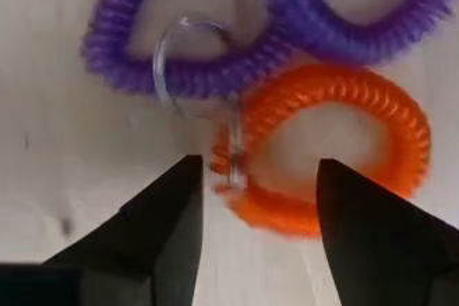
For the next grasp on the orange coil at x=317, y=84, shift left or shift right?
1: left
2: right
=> 2: right
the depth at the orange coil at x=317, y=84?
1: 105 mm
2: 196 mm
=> 1: 105 mm
